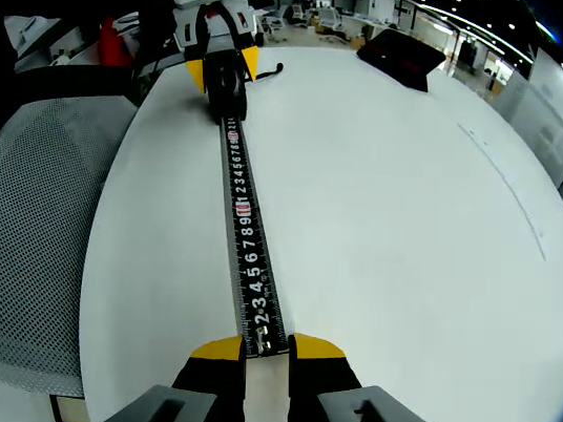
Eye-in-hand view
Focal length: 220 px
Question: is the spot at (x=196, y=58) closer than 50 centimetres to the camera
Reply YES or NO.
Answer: YES.

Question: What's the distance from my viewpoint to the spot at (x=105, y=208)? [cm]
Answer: About 17.7 centimetres from the camera.

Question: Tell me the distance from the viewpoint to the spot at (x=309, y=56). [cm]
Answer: About 43.4 centimetres.

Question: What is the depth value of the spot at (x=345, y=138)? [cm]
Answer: That's 23.5 centimetres.

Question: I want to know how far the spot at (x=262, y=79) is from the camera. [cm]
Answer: That's 33.4 centimetres.

